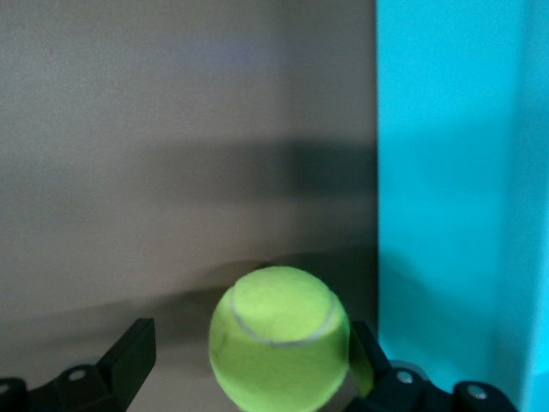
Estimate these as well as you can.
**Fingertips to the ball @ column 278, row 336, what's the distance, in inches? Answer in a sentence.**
That's about 1.3 in.

